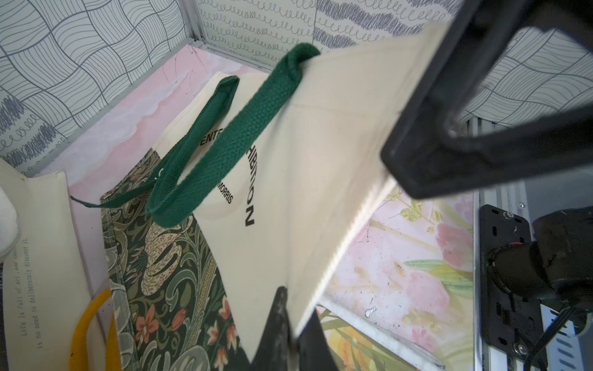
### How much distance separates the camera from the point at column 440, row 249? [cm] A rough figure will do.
I'd estimate 33cm.

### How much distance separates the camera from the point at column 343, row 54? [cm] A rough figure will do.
I'd estimate 9cm.

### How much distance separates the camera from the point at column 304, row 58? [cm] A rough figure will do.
I'd estimate 12cm.

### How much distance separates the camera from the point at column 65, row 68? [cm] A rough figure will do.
I'd estimate 36cm.

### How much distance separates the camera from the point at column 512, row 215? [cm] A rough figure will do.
I'd estimate 34cm.

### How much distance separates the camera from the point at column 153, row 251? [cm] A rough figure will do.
I'd estimate 22cm.

